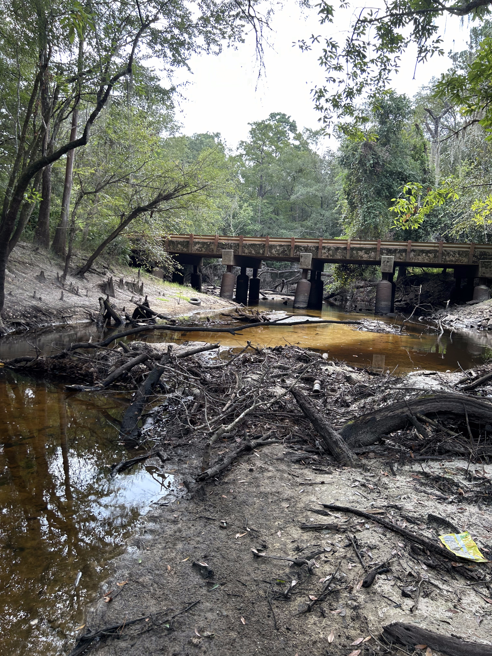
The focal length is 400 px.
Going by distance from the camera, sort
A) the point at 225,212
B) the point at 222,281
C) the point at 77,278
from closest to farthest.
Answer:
the point at 77,278 < the point at 222,281 < the point at 225,212

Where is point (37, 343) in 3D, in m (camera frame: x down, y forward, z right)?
(0.37, 9.60, -4.99)

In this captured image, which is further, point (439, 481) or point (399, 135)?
point (399, 135)

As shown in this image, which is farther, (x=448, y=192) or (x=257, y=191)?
(x=257, y=191)

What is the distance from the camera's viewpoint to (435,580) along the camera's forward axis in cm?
225

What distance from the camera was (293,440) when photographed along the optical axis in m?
4.28

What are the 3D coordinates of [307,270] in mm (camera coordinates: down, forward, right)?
(-3831, 26750, 4092)

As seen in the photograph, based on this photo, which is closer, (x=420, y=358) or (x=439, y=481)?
(x=439, y=481)

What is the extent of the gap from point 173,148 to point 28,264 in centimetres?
3226

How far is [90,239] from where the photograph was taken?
64.2 ft

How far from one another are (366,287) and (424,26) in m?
26.5

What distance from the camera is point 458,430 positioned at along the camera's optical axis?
13.1 feet

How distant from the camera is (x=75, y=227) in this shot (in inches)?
594

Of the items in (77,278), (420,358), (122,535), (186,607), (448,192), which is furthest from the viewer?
(77,278)

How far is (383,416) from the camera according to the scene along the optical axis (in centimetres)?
393

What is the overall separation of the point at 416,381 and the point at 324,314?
1864 cm

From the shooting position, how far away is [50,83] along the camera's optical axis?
12812 mm

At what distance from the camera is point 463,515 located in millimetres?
2820

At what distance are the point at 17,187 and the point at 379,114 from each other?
25.3 metres

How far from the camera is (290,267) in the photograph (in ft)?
147

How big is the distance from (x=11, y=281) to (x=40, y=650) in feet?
41.8

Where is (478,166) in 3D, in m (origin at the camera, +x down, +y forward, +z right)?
(-8.79, 21.84, 12.66)

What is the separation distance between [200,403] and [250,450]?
1308 millimetres
